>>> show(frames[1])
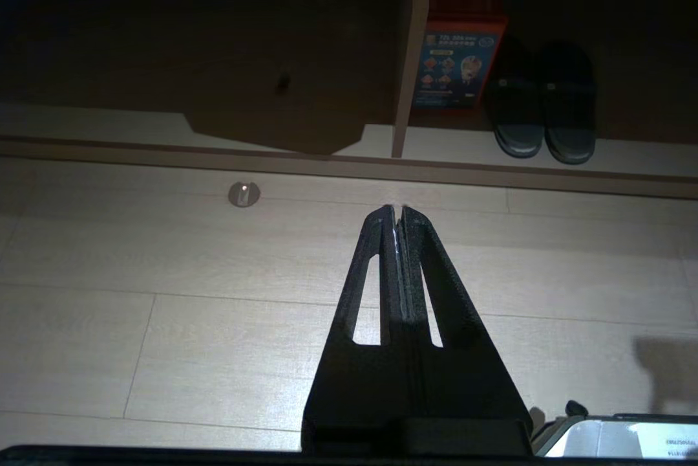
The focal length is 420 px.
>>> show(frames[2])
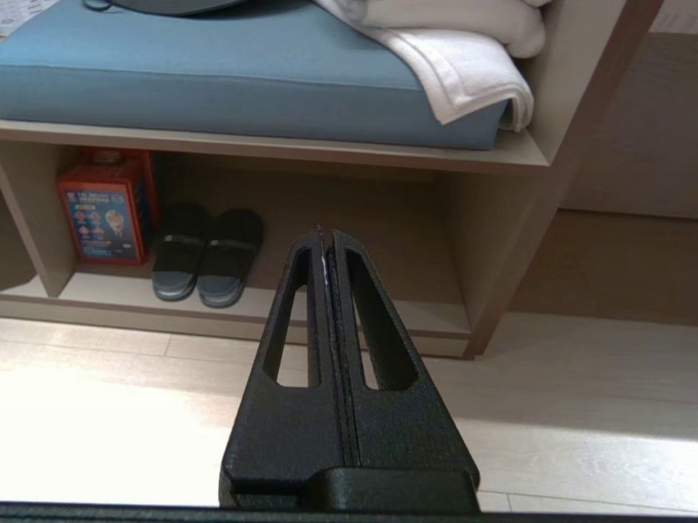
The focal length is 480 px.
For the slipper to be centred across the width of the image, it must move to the right.
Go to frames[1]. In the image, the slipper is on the right.
